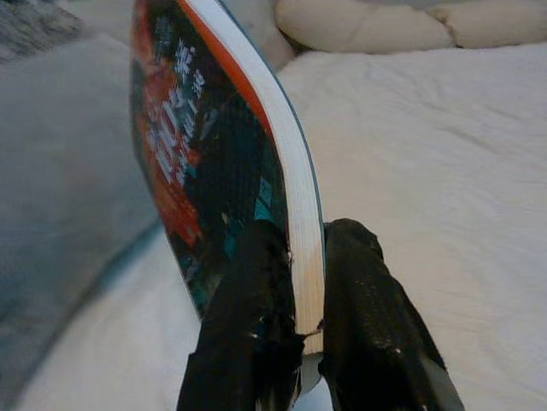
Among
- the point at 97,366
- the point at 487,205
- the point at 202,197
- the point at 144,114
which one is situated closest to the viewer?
the point at 202,197

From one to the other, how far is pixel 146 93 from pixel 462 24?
3.454ft

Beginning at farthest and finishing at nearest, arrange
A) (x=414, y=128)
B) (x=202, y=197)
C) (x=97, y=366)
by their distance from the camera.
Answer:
(x=414, y=128), (x=97, y=366), (x=202, y=197)

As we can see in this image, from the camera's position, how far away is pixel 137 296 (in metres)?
0.349

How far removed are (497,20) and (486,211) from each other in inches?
31.37

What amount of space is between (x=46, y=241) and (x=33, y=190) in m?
0.044

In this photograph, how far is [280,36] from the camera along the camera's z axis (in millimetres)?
1032

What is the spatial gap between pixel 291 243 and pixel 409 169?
0.466 meters

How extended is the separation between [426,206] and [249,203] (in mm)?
368

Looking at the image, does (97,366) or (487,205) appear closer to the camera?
(97,366)

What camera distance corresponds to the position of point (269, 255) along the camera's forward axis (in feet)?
0.238

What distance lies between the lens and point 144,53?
18.2 centimetres

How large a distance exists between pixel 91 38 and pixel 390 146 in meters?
0.461

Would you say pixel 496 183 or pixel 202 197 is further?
pixel 496 183

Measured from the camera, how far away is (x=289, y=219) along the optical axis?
3.18 inches

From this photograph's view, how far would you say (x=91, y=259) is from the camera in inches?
12.97

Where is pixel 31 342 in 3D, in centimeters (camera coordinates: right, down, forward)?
(-20.3, 11.7, 29.3)

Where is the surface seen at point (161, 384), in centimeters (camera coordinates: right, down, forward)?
(-8.8, 14.5, 27.9)

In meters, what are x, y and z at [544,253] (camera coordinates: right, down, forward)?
(0.278, 0.050, 0.352)

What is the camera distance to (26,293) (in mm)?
281

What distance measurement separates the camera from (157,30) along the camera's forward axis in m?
0.157

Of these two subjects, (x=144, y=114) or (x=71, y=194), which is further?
(x=71, y=194)

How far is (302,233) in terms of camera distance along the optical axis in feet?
0.260
